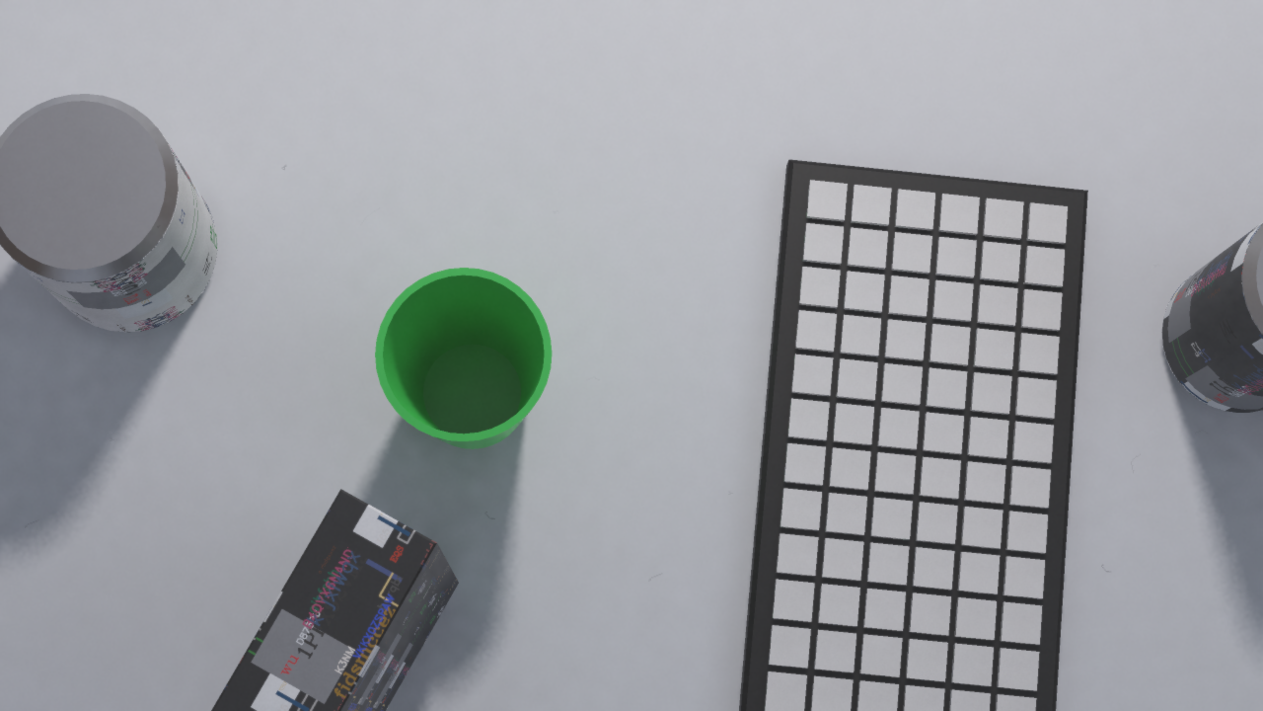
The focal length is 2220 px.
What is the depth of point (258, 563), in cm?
93.1
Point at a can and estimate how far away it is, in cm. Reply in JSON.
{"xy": [104, 212], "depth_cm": 84.3}
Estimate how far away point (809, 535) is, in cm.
92.7
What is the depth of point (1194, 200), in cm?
97.3
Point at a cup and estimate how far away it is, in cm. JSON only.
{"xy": [464, 355], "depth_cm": 94.5}
